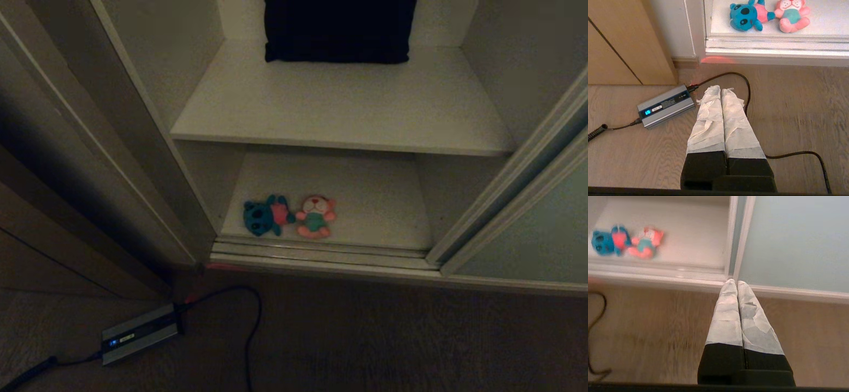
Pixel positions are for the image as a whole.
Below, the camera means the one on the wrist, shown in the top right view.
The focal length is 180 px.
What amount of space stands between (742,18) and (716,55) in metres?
0.193

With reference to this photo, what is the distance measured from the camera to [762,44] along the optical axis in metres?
0.837

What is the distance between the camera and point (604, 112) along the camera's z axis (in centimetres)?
76.7

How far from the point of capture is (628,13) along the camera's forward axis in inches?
17.10

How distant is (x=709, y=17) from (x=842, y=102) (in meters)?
0.689

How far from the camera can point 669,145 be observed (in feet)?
2.364

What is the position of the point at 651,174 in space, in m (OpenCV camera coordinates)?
(-0.268, 0.302, 0.677)

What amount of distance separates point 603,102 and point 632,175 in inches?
14.33

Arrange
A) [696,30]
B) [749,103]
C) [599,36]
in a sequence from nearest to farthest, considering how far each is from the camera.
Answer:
[599,36] → [696,30] → [749,103]

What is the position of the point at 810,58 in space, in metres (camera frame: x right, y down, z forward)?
(0.414, -0.178, 0.846)

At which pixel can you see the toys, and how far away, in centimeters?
[745,14], 79.2 centimeters

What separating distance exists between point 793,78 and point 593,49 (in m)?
0.826

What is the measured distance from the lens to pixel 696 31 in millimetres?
681

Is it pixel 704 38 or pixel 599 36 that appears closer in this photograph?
pixel 599 36

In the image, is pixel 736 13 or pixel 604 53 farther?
pixel 736 13

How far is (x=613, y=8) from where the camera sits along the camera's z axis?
41.7cm

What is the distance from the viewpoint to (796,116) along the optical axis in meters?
0.786

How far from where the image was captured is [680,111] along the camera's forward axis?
0.741m
